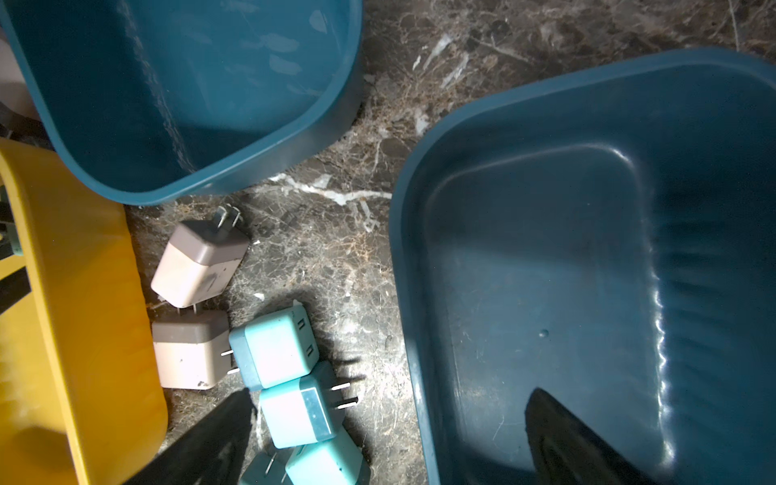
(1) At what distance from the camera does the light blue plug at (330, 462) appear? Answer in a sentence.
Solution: The distance between the lens and the light blue plug at (330, 462) is 18 cm.
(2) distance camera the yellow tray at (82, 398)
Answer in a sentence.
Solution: The depth of the yellow tray is 15 cm.
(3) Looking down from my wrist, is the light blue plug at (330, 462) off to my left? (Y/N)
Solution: Y
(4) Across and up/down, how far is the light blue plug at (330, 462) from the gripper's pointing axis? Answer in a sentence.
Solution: To line the gripper up with the light blue plug at (330, 462) in its own frame, it should move 4 cm left and 11 cm down.
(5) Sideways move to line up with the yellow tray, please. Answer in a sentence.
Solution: Seen from the wrist camera, the yellow tray is offset from the fingertips by 17 cm left.
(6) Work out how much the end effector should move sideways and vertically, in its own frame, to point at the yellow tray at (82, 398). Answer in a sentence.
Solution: The sideways and vertical offset from the gripper's axis to the yellow tray at (82, 398) is 17 cm left and 5 cm down.
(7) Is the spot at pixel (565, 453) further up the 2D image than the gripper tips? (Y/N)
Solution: N.
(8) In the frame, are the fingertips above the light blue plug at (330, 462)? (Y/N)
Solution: Y.
